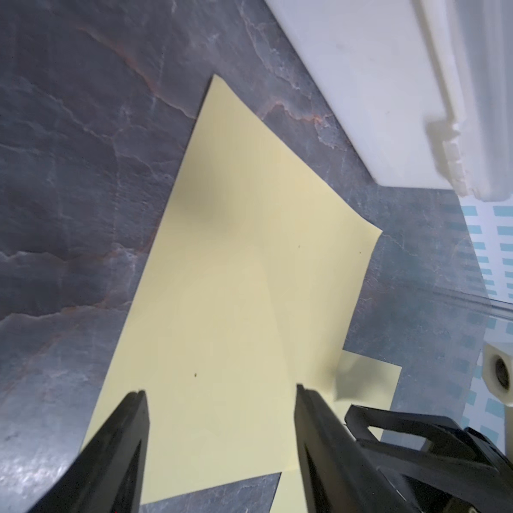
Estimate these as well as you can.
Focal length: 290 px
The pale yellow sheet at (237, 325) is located 7 centimeters from the end effector's fingertips.
